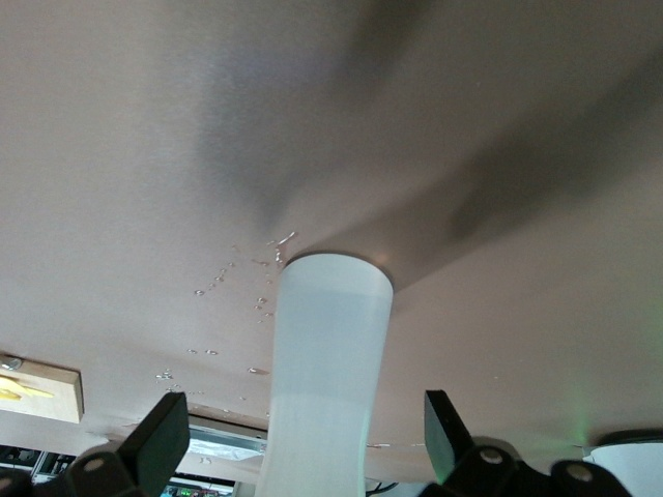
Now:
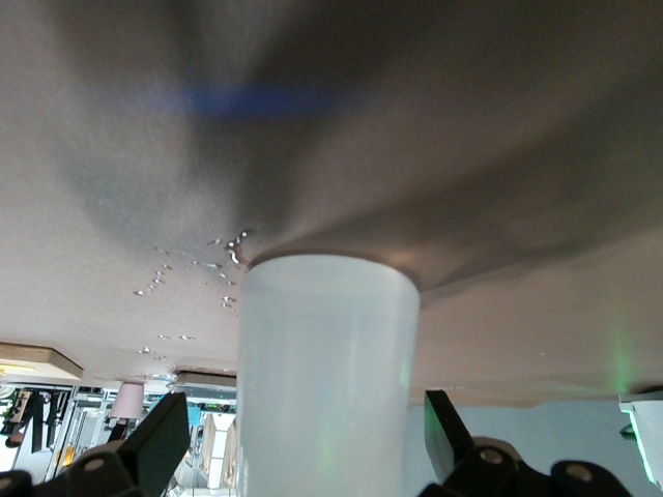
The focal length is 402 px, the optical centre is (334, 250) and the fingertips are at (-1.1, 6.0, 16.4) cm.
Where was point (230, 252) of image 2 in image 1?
[277, 250]
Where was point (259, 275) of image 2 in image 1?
[292, 272]
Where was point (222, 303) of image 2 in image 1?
[255, 305]
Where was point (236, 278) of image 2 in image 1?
[274, 276]
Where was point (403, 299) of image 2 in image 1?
[384, 298]
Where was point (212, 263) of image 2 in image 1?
[263, 261]
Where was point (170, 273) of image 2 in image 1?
[230, 271]
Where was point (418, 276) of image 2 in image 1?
[392, 276]
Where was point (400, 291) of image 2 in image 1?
[382, 290]
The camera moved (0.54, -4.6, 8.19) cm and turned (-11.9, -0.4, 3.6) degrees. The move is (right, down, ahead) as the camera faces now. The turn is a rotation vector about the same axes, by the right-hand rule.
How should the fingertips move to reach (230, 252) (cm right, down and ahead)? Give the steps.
Same point in image 1: (277, 250)
Lens distortion: small
With the camera's turn undone = (277, 250) rotated by (11.9, 0.4, -3.6) degrees = (276, 169)
Shift in y = 169 − 252 = -83 px
Pixels from centre = 169 − 250 = -81 px
Depth = (focal length × move down − pixels from centre × move ahead) ÷ shift = (402 × (-4.6) − (-81) × 8.19) ÷ (-83) = (-1849.2 − (-663.39)) ÷ (-83) = -1185.81 ÷ (-83) = 14.3 cm
Right of the camera = (x − centre x) × depth ÷ focal length = (230 − 334) × 14.3 ÷ 402 = -3.7 cm
Down from the camera = (y − centre y) × depth ÷ focal length = (252 − 250) × 14.3 ÷ 402 = 0.1 cm
From the fingertips = (right, down, depth) − fingertips = (-3.7, 0.1, 14.3) − (-1.1, 6.0, 16.4) = (-2.6, -5.9, -2.1) cm
Between the fingers? no
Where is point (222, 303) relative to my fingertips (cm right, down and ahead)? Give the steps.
Same point in image 1: (255, 305)
Lens distortion: small
With the camera's turn undone = (255, 305) rotated by (11.9, 0.4, -3.6) degrees = (259, 226)
Shift in y = 226 − 303 = -77 px
Pixels from centre = 226 − 250 = -24 px
Depth = (focal length × move down − pixels from centre × move ahead) ÷ shift = (402 × (-4.6) − (-24) × 8.19) ÷ (-77) = (-1849.2 − (-196.56)) ÷ (-77) = -1652.64 ÷ (-77) = 21.5 cm
Right of the camera = (x − centre x) × depth ÷ focal length = (222 − 334) × 21.5 ÷ 402 = -6.0 cm
Down from the camera = (y − centre y) × depth ÷ focal length = (303 − 250) × 21.5 ÷ 402 = 2.8 cm
From the fingertips = (right, down, depth) − fingertips = (-6.0, 2.8, 21.5) − (-1.1, 6.0, 16.4) = (-4.9, -3.2, 5.1) cm
Between the fingers? no
